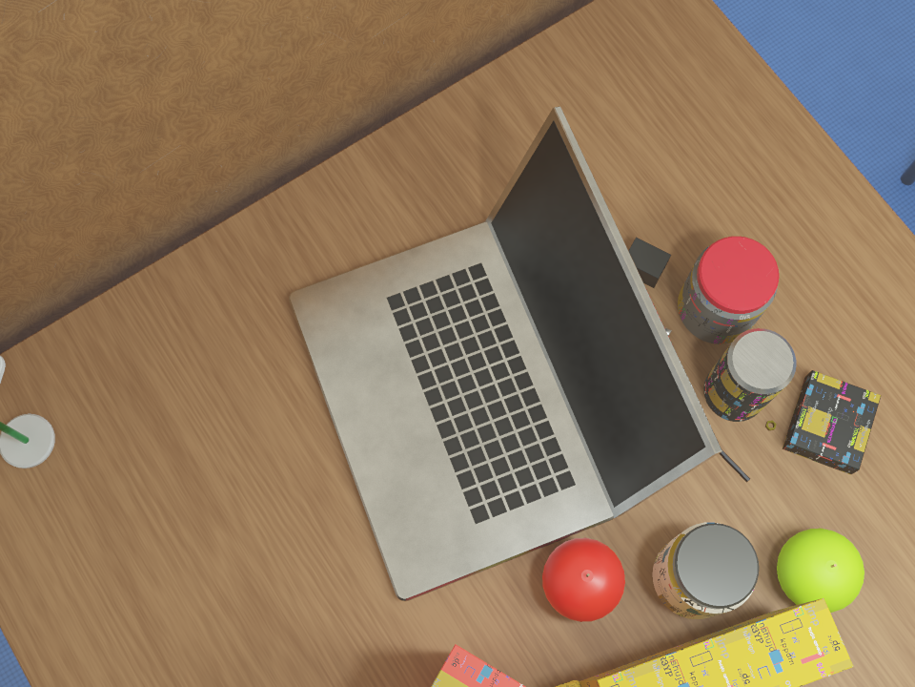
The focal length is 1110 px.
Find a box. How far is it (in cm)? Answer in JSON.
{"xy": [831, 422], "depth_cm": 113.7}
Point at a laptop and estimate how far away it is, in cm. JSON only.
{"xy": [502, 379], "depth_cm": 117.1}
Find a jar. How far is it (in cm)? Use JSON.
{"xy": [705, 571], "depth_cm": 100.7}
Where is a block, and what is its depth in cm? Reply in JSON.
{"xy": [648, 260], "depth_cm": 119.0}
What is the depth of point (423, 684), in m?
1.091
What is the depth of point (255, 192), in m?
1.304
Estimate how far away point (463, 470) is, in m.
1.142
